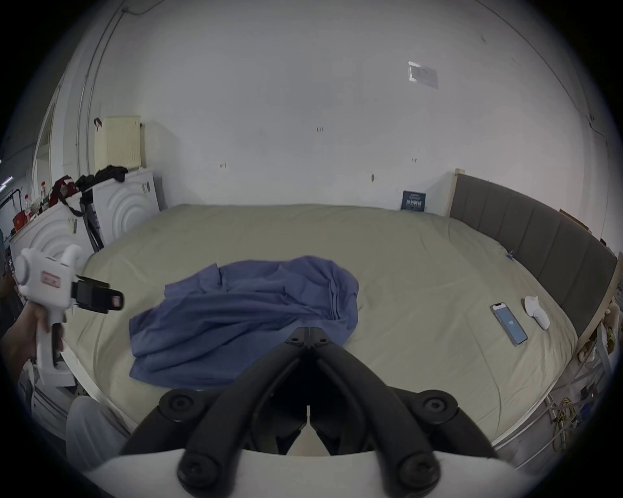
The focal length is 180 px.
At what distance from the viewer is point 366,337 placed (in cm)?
29.7

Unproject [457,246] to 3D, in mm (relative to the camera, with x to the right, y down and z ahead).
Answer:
(588, -12, 594)

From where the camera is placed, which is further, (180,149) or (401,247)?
(180,149)

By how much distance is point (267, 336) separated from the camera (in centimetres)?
27.5

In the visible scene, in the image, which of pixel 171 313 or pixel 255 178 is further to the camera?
pixel 255 178

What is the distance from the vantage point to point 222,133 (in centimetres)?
95.6

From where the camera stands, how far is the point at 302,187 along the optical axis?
1.11 metres

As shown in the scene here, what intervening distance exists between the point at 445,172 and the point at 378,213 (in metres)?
0.64

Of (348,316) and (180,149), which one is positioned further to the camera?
(180,149)

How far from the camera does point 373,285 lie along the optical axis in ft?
1.39

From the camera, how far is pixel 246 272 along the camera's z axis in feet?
1.42

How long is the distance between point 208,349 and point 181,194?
1.38 metres

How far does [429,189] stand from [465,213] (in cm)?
30.8

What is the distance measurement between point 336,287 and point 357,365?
11.21 inches

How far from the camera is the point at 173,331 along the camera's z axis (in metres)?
0.26

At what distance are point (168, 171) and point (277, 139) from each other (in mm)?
924

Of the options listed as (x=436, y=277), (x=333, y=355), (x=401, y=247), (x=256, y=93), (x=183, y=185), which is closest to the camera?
(x=333, y=355)

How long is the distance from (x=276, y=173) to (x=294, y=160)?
0.457 ft

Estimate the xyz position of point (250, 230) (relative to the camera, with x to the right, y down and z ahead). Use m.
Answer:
(-0.241, -0.077, 0.702)

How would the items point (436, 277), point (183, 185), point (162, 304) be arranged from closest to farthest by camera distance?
point (162, 304) → point (436, 277) → point (183, 185)

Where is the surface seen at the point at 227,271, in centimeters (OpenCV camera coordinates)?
(-21.5, 5.6, 43.7)

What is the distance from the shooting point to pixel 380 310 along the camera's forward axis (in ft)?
1.16

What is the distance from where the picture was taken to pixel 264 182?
110.3 centimetres
